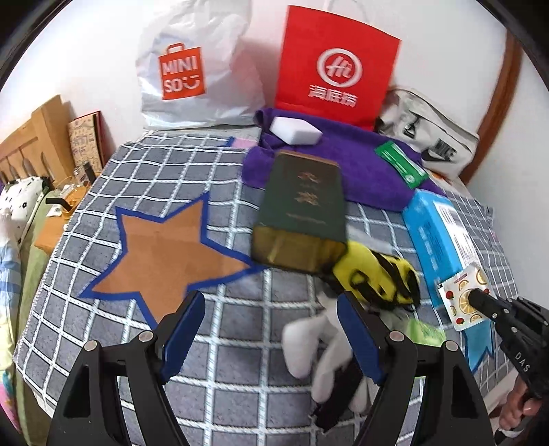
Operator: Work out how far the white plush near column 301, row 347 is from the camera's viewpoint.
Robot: 14.5 cm
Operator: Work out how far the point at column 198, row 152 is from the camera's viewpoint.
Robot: 30.9 cm
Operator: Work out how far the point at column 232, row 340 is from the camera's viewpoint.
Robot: 16.0 cm
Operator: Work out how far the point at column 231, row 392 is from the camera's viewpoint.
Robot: 13.4 cm
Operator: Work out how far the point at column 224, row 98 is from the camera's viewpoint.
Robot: 30.2 cm
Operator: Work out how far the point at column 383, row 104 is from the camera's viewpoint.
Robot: 38.2 cm
